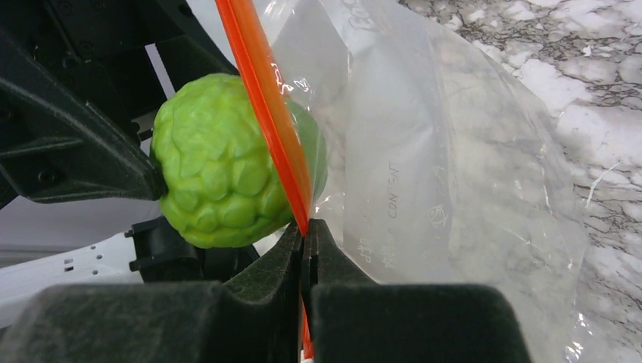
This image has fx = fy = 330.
(1) Pick the farther one: point (539,252) or point (126,16).
Solution: point (539,252)
(2) Pick the farther one: point (17,268) or point (251,219).
Solution: point (17,268)
(3) Pick the farther one: point (38,211) or point (63,79).
Solution: point (38,211)
(4) What's the depth of point (188,44) in this frame, in m? Just the number.
Solution: 0.172
(5) Please compute the straight-line distance between point (539,252) and point (17,268). In m, please. Just the number.
Solution: 0.525
(6) Next, the distance between point (188,44) and point (63,79). In m, please. Just the number.
Solution: 0.061
